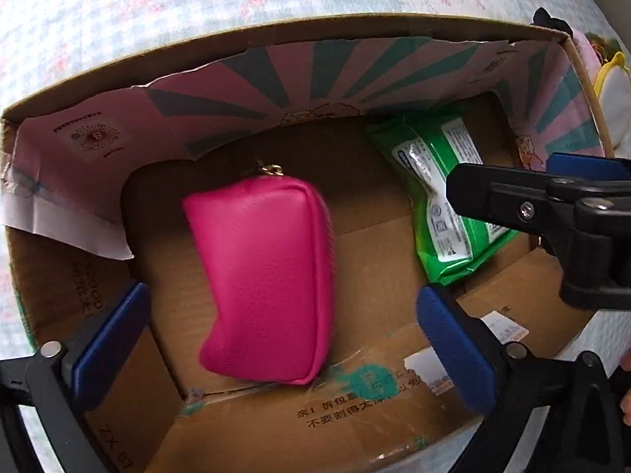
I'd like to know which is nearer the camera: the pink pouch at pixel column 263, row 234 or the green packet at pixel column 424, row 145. Looks like the pink pouch.
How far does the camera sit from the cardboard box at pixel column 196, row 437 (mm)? It's roughly 120 mm from the lens.
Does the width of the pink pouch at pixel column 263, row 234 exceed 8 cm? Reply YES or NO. NO
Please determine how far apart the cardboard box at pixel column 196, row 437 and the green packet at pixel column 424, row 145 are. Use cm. My estimate is 20.7 cm.
